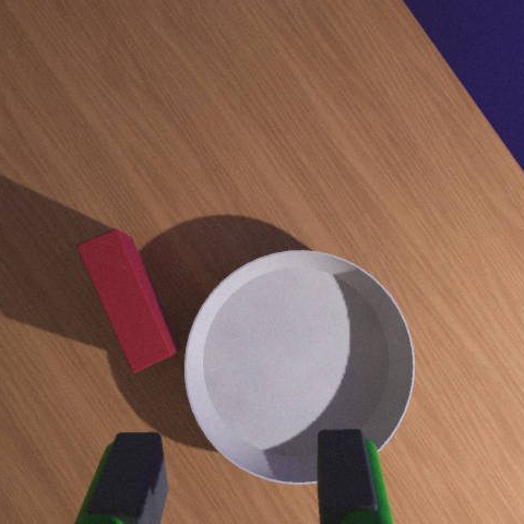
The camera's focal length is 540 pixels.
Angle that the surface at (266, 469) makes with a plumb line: 14 deg
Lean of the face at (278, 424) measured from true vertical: 90 deg
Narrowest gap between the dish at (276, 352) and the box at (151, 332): 0.6 cm
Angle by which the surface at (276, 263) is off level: 69 deg
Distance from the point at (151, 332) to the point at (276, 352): 8.7 cm
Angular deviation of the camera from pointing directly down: 5 deg
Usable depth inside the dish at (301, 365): 2.6 cm
